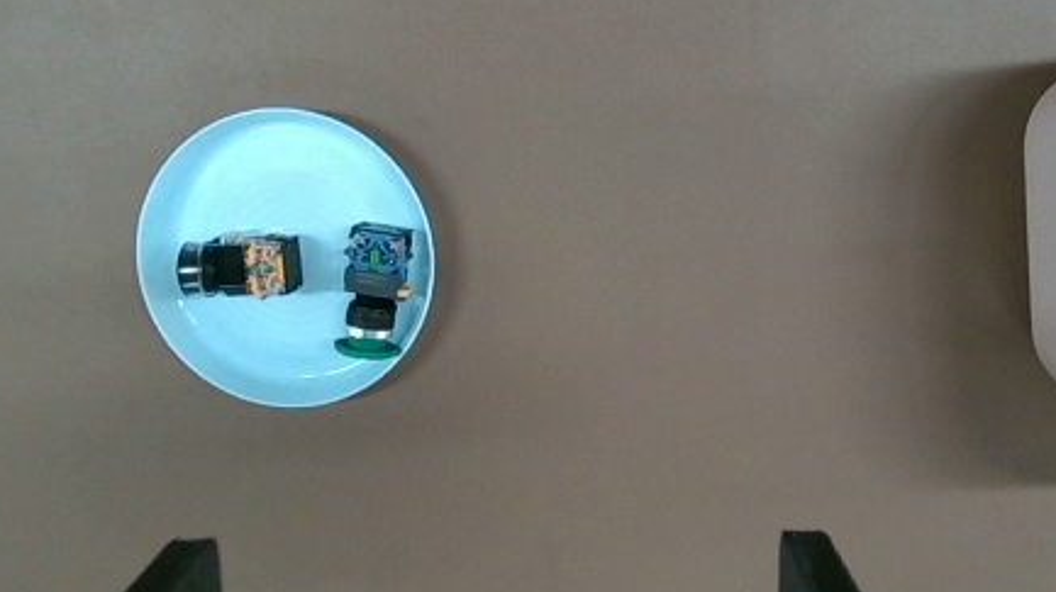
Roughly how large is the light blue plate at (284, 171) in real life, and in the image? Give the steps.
Actual span ≈ 18.3 cm
Edges: (285, 110), (285, 405)
Apparent span = 405 - 110 = 295 px
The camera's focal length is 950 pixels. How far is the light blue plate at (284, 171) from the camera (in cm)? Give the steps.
Depth = focal length · actual span / apparent span = 950 · 18.3 / 295 = 58.9 cm
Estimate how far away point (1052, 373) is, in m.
0.526
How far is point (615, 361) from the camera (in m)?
0.581
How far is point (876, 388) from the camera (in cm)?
57.2
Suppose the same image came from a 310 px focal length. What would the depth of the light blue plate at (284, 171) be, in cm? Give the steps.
Depth = focal length · actual span / apparent span = 310 · 18.3 / 295 = 19.2 cm
